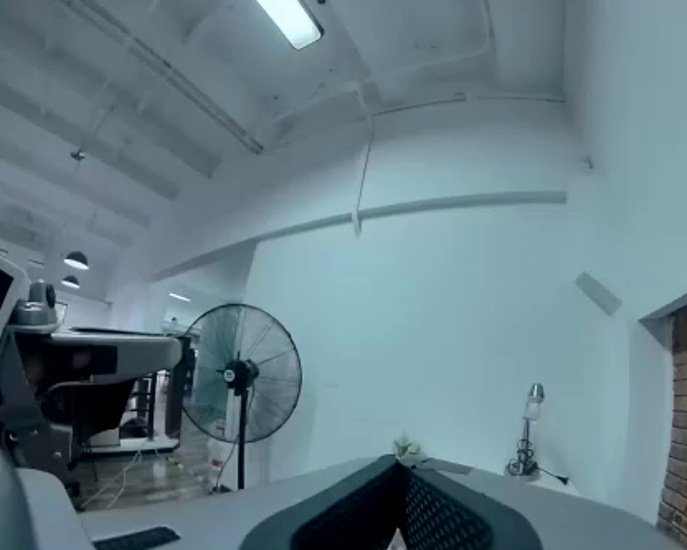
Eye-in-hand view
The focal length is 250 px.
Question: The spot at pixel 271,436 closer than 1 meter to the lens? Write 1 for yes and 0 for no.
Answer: 0

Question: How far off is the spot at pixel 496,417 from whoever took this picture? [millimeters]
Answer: That's 792 millimeters.

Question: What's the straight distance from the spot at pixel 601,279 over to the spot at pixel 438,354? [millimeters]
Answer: They're about 783 millimeters apart.

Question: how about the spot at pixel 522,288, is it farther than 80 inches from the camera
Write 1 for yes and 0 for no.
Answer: 0

